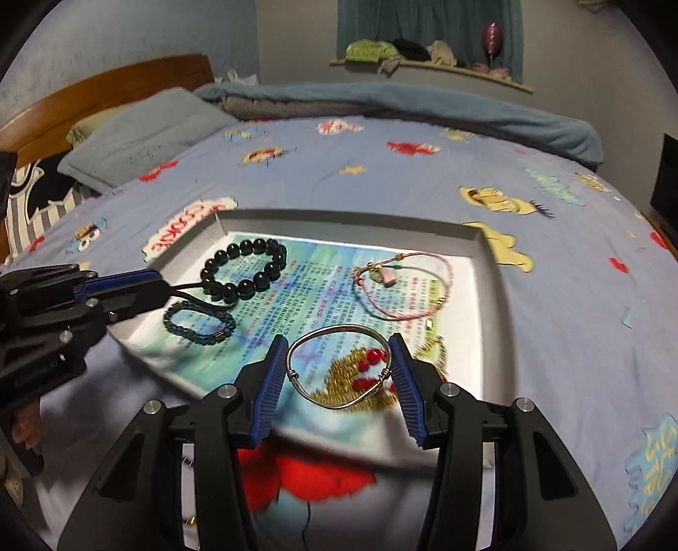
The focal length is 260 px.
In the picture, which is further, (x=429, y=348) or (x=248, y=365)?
(x=429, y=348)

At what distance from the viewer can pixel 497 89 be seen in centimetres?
131.4

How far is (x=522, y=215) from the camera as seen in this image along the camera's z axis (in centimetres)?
29.3

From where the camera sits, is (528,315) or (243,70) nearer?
(528,315)

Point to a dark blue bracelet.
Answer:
(187, 333)

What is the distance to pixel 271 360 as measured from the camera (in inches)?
3.87

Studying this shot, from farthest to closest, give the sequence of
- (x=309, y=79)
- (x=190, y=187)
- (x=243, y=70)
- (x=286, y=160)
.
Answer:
(x=309, y=79), (x=243, y=70), (x=286, y=160), (x=190, y=187)

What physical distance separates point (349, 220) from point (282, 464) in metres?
0.207

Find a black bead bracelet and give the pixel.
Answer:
[259,245]

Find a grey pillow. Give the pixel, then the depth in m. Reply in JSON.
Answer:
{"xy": [144, 132], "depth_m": 0.614}

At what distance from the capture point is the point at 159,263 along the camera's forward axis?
8.73 inches

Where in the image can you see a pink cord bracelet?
[441,271]

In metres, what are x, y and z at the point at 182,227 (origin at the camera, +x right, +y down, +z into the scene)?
(-0.214, -0.070, 0.314)

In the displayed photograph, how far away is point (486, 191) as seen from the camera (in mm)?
347

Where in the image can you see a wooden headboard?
[106,89]

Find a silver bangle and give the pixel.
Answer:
[339,327]

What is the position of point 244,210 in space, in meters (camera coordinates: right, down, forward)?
(-0.102, -0.075, 0.273)

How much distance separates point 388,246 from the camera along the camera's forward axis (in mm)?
241

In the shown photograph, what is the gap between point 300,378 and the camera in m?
0.156

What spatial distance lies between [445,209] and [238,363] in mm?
292

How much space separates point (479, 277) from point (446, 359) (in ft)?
0.269

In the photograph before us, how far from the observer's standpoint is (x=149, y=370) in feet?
0.526

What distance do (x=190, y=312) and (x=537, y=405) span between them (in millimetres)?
279
